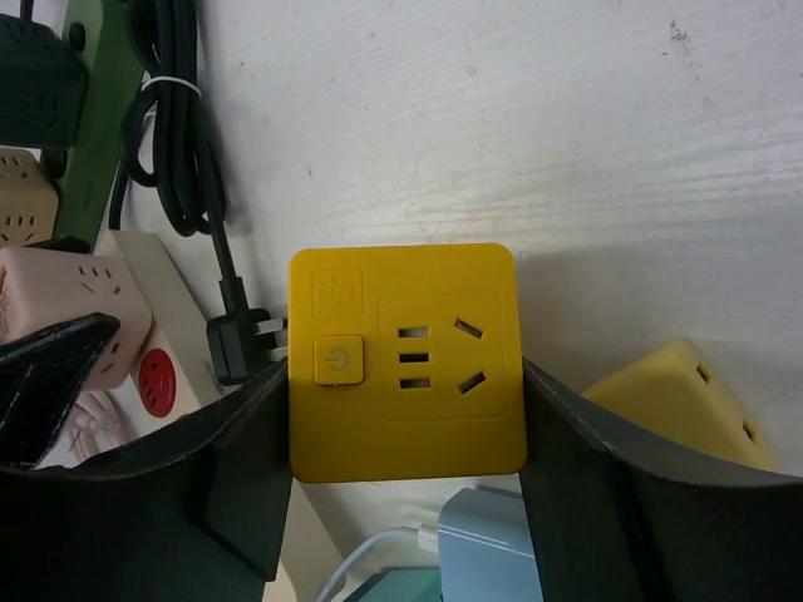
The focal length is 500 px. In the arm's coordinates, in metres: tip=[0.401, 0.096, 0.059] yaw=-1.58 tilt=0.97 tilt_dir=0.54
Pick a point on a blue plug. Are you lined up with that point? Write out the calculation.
Blue plug: pixel (483, 552)
Where the gripper would land if it went straight down: (406, 368)
Offset right in the image: about 0.015 m
Offset up in the image: about -0.066 m
Image right, in the arm's axes = (cos(yaw), sin(yaw)) = (cos(-1.58), sin(-1.58)) = (-0.009, -1.000)
Image up, in the arm's axes = (-sin(yaw), cos(yaw)) = (1.000, -0.009)
Move = offset right * image right + offset up * image up = 0.015 * (-0.009, -1.000) + (-0.066) * (1.000, -0.009) = (-0.066, -0.014) m
Goal = tip + move = (0.401, 0.096) + (-0.066, -0.014) = (0.335, 0.082) m
Distance to move = sqrt((-0.066)^2 + (-0.014)^2) = 0.067 m
Lined up (within 0.02 m)? 0.067 >= 0.02, so no
